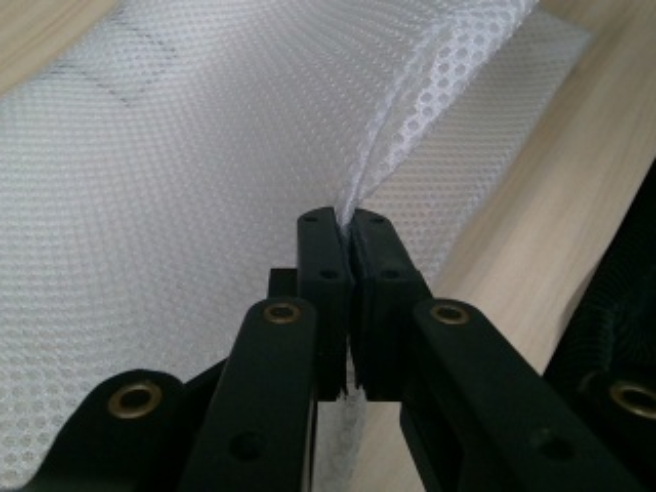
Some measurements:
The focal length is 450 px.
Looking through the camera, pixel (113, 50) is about 201 mm away.
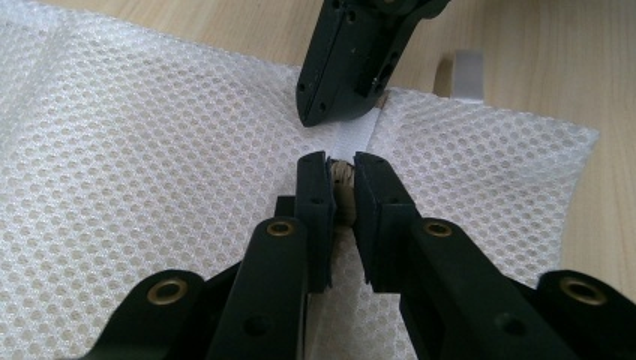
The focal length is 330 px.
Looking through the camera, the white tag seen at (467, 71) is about 135 mm away.
